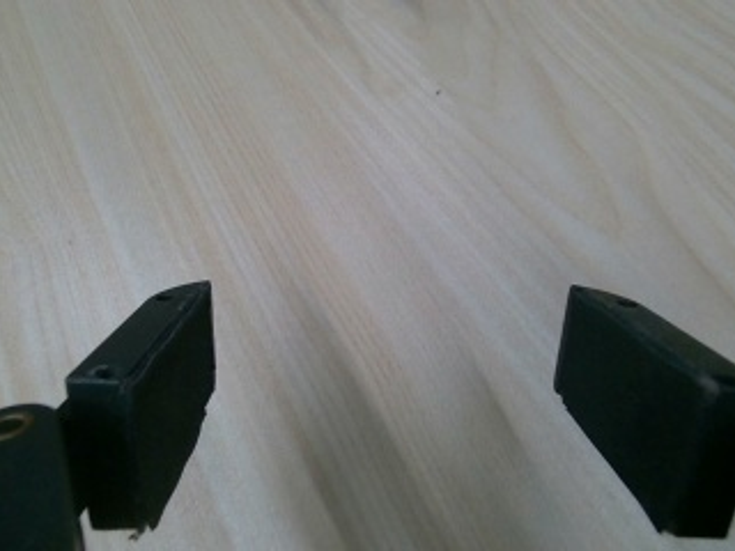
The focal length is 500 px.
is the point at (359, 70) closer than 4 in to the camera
no
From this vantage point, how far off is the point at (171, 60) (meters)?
around 0.180 m
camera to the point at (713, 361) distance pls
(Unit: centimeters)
around 7.0 cm
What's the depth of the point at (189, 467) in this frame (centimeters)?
around 12.7 cm
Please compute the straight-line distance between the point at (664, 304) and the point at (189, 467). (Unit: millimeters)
around 135 mm
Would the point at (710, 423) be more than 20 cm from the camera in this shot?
no
